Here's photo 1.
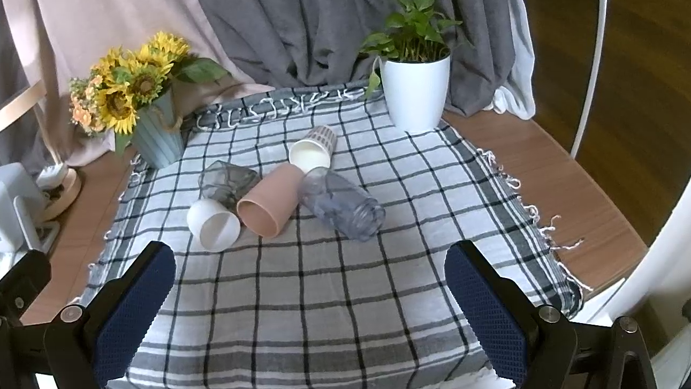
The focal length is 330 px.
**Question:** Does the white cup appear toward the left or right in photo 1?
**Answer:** Left.

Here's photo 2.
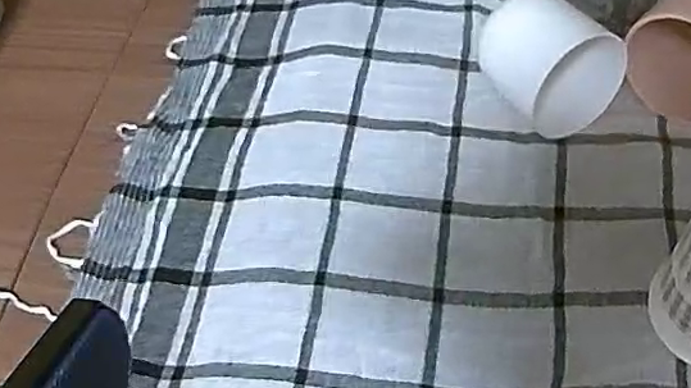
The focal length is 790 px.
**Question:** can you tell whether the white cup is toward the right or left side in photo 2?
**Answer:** Right.

